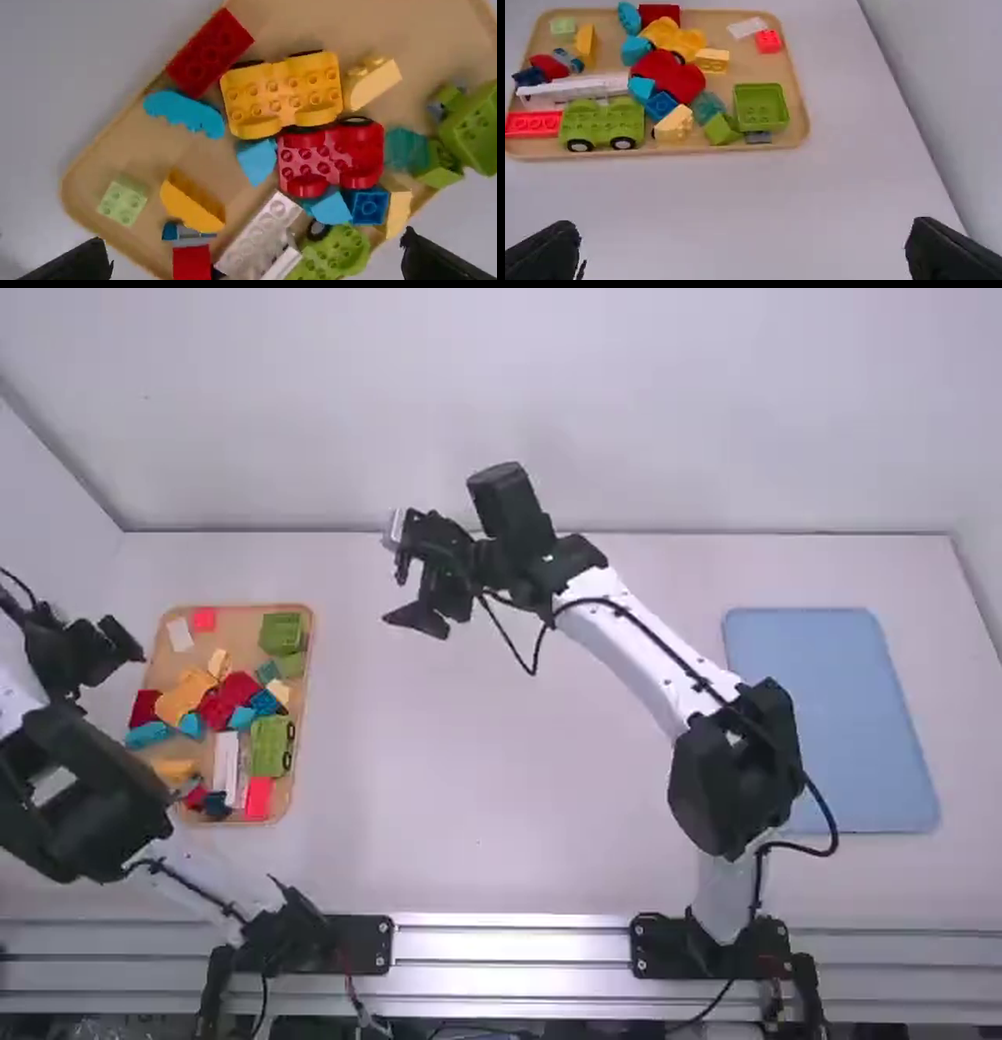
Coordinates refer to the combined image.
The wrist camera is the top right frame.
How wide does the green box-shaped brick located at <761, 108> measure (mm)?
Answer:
A grasp on the green box-shaped brick located at <761, 108> requires a jaw opening of about 67 millimeters.
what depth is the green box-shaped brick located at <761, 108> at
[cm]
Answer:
From the viewpoint of this photo, the green box-shaped brick located at <761, 108> is 44.2 centimeters away.
